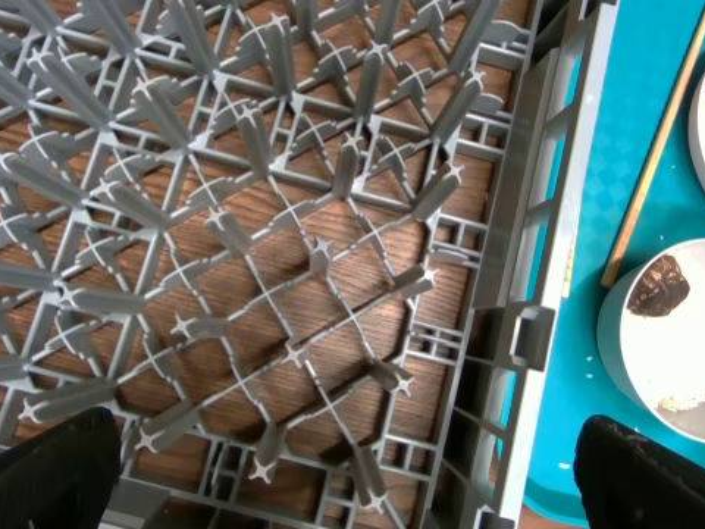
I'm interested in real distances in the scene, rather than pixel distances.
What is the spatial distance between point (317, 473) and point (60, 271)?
20.0cm

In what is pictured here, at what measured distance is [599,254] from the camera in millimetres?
327

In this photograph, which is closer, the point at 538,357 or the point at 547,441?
the point at 538,357

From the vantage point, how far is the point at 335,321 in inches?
12.02

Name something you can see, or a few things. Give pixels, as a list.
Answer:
- dish rack (247, 221)

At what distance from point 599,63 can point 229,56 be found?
22.4 centimetres

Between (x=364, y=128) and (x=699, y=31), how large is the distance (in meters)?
0.265

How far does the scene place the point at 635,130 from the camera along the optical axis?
34.1 cm

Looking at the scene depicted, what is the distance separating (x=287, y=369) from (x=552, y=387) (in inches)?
6.87

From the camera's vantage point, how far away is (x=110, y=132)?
0.301m

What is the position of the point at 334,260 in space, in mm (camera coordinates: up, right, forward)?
(2, -12, 307)

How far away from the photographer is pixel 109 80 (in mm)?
306

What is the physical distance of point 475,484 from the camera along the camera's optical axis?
9.47 inches

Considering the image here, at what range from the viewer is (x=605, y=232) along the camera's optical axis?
330mm

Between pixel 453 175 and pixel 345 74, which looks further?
pixel 345 74

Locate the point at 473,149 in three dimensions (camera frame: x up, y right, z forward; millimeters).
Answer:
(77, 81, 320)

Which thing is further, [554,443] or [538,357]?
[554,443]

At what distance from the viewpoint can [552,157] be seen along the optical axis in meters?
0.272
